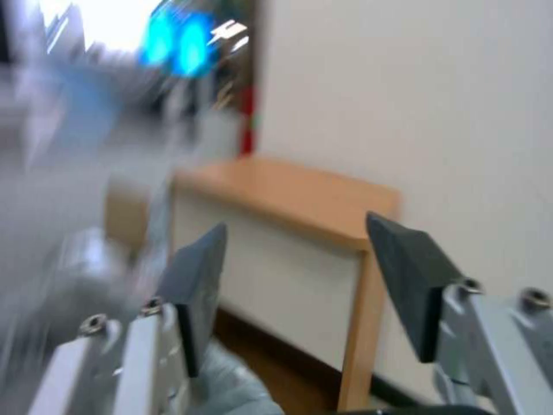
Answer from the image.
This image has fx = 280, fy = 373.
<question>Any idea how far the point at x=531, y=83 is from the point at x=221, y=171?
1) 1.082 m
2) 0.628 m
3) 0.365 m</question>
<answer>2</answer>
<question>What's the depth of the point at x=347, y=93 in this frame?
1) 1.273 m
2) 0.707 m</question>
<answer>2</answer>
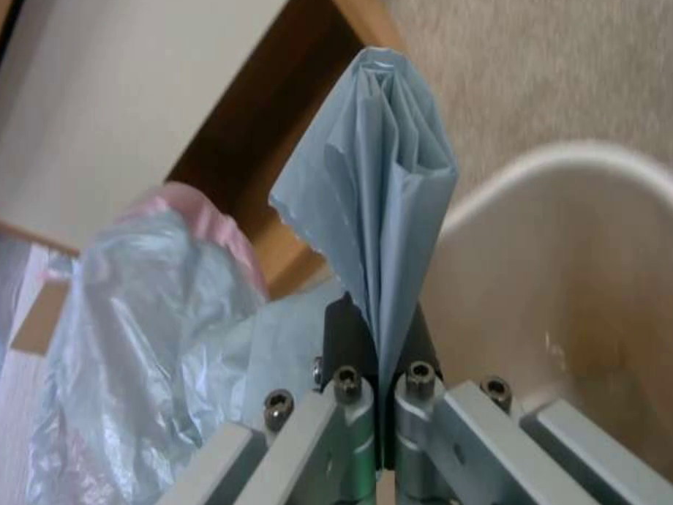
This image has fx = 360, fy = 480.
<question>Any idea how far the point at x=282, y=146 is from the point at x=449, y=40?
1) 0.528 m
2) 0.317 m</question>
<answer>2</answer>
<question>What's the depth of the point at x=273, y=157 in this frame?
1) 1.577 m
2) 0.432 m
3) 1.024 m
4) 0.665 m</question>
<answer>4</answer>
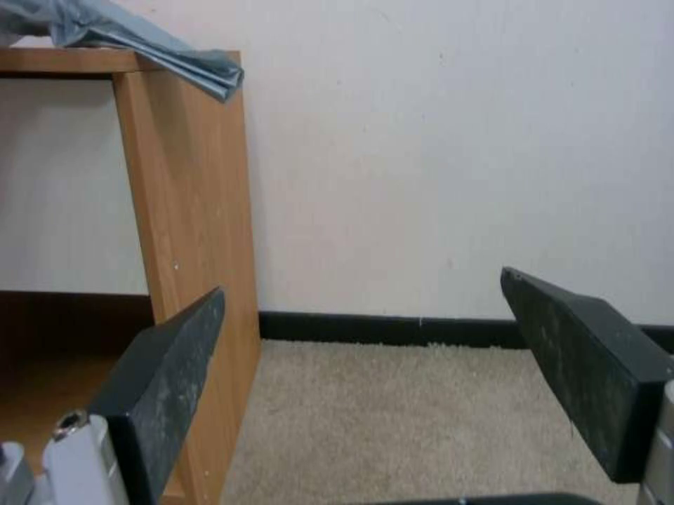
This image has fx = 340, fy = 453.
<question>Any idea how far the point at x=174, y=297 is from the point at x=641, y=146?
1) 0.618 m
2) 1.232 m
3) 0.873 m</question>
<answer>3</answer>
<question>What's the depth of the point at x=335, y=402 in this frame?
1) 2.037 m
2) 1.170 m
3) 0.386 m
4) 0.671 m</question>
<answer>4</answer>
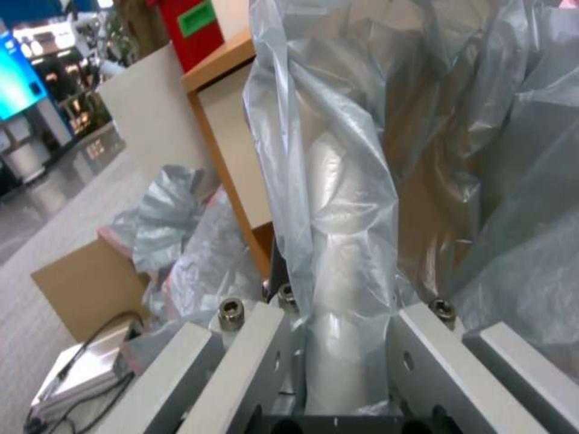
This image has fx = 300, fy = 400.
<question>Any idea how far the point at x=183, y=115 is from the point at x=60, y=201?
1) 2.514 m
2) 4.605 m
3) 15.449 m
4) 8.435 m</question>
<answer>1</answer>
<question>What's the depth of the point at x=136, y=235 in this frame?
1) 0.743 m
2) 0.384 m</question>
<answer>1</answer>
